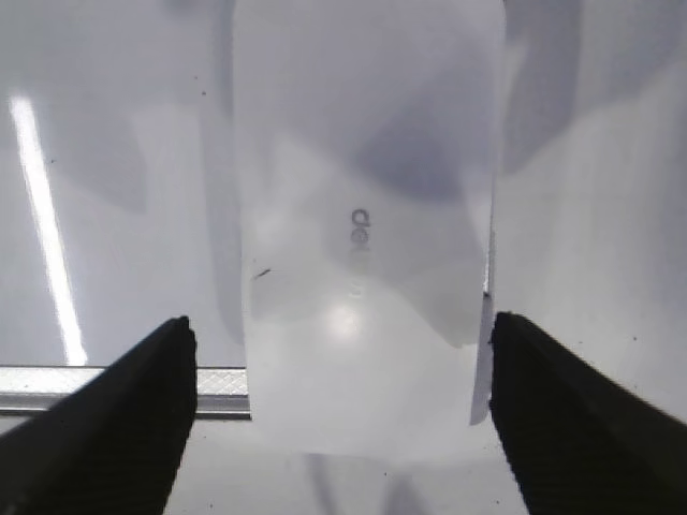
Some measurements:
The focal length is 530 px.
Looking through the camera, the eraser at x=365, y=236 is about 12.6 cm away.
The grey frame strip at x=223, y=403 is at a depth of 18.0 cm.
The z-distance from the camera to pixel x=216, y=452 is 20.5 cm.
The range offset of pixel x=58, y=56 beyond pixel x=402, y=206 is 3.2 cm.
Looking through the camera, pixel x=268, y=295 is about 13.4 cm away.
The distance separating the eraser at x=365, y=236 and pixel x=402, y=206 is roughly 1.1 cm.
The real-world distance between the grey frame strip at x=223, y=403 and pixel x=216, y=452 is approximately 3.8 cm.
